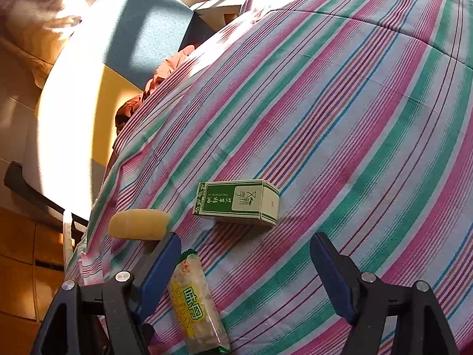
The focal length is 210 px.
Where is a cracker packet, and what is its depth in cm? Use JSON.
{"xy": [195, 306], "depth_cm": 15.7}
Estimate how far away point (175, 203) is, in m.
0.244
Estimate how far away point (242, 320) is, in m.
0.151
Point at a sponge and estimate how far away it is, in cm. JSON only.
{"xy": [137, 223], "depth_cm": 20.2}
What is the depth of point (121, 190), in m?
0.302
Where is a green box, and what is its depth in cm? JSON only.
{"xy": [237, 202], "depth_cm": 16.1}
